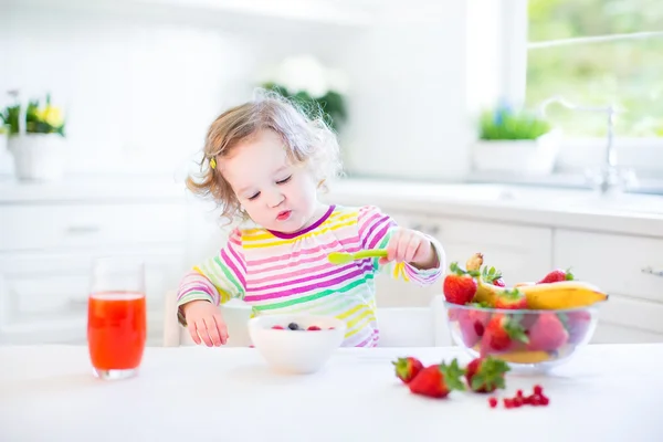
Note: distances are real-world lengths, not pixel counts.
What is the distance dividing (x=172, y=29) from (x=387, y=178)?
1.02 metres

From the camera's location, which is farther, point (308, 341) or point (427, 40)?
point (427, 40)

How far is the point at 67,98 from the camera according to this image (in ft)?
10.4

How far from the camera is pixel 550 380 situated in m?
0.96

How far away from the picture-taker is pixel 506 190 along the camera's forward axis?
2.66m

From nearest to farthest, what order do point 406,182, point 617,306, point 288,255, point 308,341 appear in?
point 308,341, point 288,255, point 617,306, point 406,182

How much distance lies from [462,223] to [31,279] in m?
1.33

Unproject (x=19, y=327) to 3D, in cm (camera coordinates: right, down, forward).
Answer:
(-95, 33, 263)

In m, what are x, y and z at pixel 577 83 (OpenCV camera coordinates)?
(0.83, -0.47, 2.91)

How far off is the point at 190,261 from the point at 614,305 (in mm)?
1464

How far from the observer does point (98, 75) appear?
3.22 m

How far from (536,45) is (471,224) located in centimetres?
100

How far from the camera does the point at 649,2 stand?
2.66 m

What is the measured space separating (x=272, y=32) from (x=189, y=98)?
0.47m

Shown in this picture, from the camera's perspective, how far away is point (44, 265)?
2652mm

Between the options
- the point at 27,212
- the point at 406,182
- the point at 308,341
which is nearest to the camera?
the point at 308,341

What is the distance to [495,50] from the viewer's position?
3084 mm

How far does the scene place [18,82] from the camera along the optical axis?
10.1 ft

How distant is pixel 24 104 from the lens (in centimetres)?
307

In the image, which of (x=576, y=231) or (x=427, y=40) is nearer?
(x=576, y=231)

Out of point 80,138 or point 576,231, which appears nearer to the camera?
point 576,231

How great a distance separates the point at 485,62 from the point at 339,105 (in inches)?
26.4

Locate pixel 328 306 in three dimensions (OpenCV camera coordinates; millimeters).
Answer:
(-5, 144, 1444)
